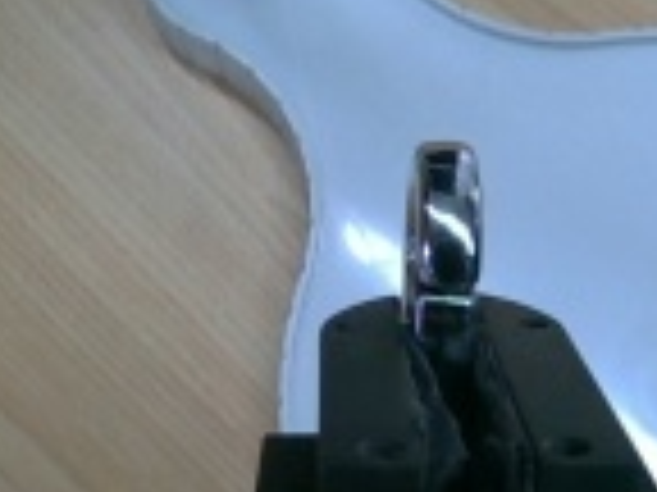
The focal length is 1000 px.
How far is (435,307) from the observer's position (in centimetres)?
10.4

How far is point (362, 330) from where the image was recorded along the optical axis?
0.109 meters

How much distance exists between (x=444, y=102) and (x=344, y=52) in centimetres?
2.7

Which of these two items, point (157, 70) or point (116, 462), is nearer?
point (116, 462)

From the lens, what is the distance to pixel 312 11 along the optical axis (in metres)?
0.241

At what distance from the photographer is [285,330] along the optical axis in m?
0.228

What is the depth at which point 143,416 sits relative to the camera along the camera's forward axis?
0.223 meters

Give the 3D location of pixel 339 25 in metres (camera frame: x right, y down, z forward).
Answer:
(0.003, -0.052, 0.240)

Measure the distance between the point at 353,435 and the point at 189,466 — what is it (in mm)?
145

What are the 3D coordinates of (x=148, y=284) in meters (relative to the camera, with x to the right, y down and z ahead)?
(-0.042, 0.009, 0.233)

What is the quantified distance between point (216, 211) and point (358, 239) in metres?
0.037

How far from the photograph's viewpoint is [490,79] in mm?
233

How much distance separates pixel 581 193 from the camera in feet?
0.732

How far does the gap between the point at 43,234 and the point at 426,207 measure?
159mm

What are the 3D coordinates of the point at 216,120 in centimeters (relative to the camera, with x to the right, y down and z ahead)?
(-2.7, -3.0, 24.6)

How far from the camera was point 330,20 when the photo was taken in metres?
0.241

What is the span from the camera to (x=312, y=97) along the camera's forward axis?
0.234 metres

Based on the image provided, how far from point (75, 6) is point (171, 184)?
56 millimetres

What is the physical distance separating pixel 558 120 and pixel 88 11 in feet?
0.397
